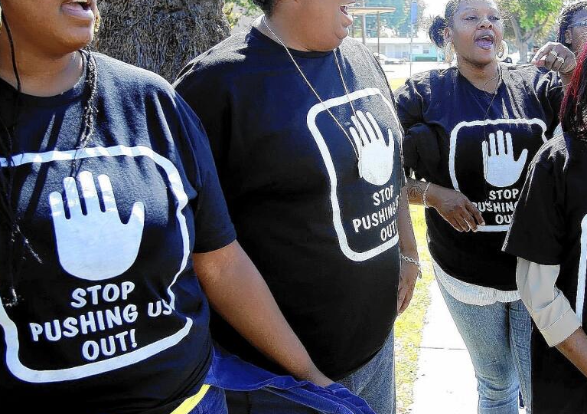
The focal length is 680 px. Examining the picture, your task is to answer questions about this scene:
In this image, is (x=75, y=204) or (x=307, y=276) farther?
(x=307, y=276)

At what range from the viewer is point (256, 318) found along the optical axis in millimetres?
1722

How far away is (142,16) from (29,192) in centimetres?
157

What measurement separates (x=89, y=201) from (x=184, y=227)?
0.72 ft

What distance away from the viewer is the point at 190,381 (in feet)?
4.92

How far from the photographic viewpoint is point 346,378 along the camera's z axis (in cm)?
200

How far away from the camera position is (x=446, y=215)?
8.59 ft

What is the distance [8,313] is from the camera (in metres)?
1.26

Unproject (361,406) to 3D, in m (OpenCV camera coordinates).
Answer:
(0.18, 0.51, 1.77)

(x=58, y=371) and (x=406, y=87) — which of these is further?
(x=406, y=87)

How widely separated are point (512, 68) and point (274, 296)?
168 cm

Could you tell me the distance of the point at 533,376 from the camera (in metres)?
2.19

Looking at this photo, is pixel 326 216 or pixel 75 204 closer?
pixel 75 204

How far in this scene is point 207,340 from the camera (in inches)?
62.7

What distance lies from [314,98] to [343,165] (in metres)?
0.21

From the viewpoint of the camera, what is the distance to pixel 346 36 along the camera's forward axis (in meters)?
2.01

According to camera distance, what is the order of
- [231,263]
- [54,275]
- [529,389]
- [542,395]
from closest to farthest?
[54,275], [231,263], [542,395], [529,389]

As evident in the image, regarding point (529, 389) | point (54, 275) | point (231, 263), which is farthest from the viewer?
point (529, 389)

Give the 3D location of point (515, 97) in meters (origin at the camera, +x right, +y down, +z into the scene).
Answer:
(0.92, -0.45, 2.77)

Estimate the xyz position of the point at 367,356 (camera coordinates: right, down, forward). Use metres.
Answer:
(0.22, 0.44, 2.03)

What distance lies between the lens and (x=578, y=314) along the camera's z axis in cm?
200

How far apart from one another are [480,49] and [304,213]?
4.52 feet

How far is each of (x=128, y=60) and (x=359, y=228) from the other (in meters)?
1.30
